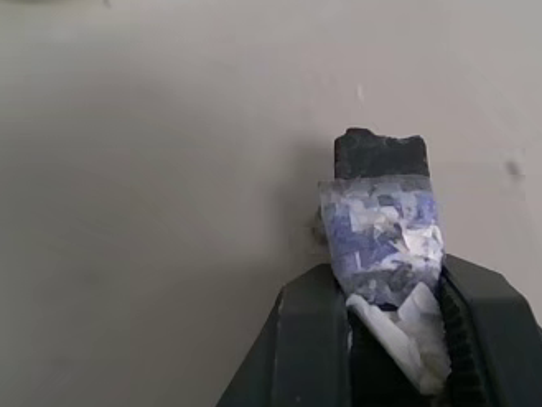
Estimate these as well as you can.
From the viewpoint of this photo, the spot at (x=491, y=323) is 7.0 cm away.
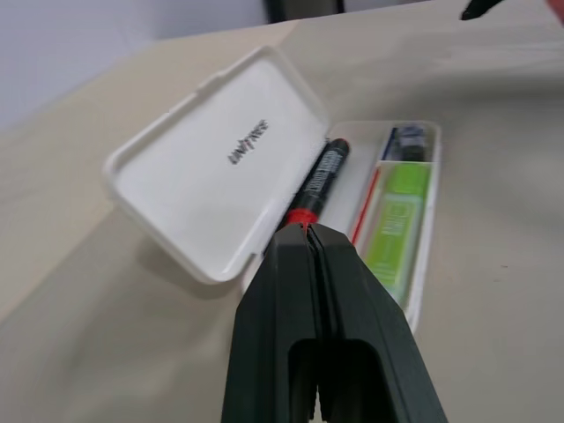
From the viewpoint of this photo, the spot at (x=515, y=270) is 17.4 cm away.
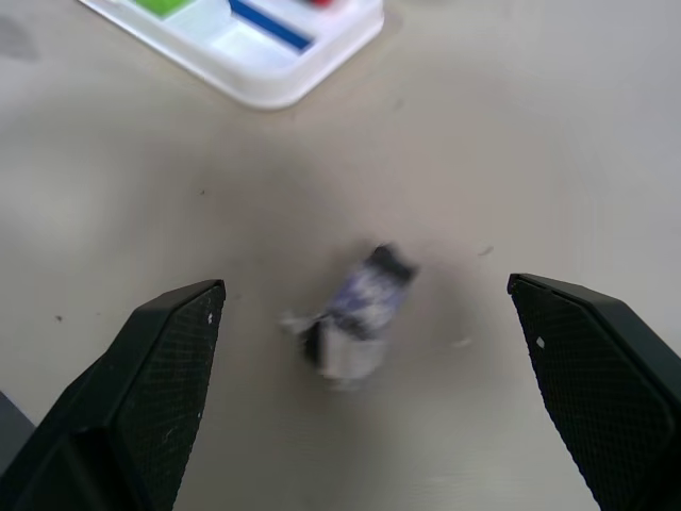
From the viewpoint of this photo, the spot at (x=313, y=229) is 15.1 cm away.
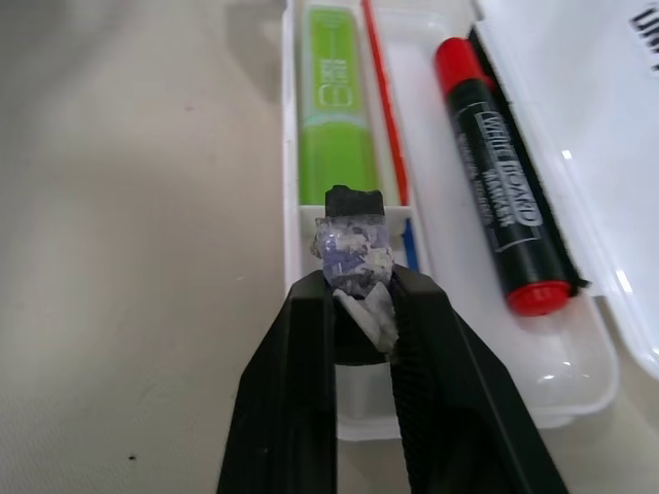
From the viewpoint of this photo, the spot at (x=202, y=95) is 17.2 cm away.
